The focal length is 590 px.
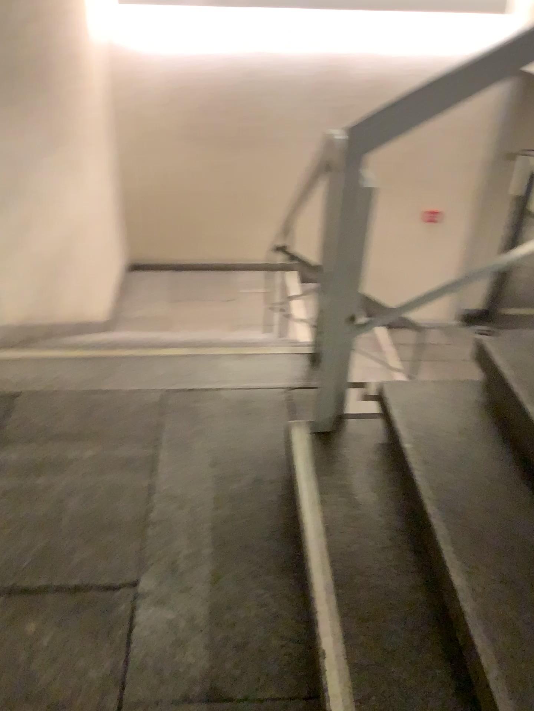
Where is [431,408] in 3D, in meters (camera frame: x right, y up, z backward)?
(0.50, -0.18, -1.76)

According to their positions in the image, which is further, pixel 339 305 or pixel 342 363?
pixel 342 363

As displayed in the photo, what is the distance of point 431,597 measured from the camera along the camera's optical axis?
1388 millimetres

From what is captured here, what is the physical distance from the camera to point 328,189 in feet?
4.86

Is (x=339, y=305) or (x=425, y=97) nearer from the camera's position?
(x=425, y=97)

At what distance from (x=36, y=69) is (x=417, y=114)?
2.60m

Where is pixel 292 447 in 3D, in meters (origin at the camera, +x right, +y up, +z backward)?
(0.08, -0.31, -1.81)

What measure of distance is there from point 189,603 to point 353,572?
449 mm

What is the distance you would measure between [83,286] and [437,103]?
3090mm

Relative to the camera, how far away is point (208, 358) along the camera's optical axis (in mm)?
2523

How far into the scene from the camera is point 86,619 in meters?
1.52

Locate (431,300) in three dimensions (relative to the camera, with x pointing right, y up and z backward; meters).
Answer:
(0.47, 0.14, -1.68)

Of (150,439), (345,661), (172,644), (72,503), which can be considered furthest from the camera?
(150,439)

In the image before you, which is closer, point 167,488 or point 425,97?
point 425,97

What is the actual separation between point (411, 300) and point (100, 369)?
135 cm

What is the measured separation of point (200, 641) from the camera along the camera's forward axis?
147cm

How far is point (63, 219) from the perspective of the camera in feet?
12.1

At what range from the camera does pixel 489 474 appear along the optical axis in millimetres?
1548

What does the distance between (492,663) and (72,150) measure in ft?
11.9

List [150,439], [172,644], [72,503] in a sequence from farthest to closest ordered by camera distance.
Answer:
1. [150,439]
2. [72,503]
3. [172,644]

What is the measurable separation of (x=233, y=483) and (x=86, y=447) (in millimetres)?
548

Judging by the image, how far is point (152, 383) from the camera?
237cm

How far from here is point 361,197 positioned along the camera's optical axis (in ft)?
4.85
